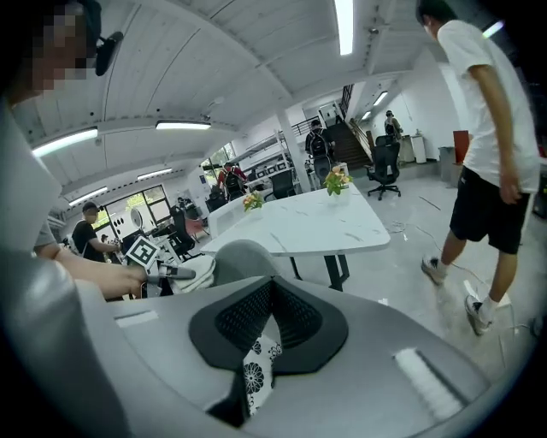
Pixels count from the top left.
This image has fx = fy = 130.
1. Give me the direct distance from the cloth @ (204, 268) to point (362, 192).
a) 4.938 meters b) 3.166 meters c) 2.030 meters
b
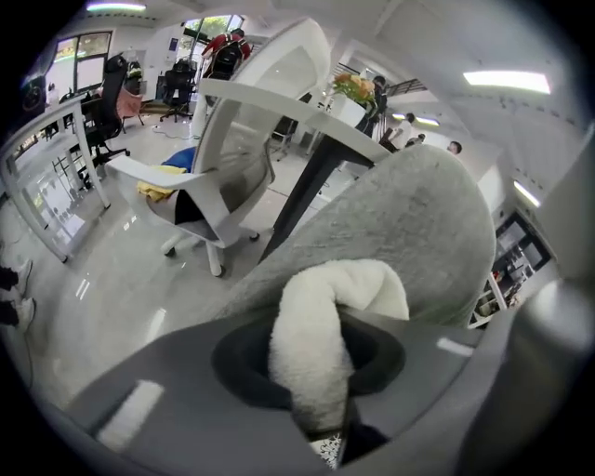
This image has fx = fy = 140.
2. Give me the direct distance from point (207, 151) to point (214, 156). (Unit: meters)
0.023 meters
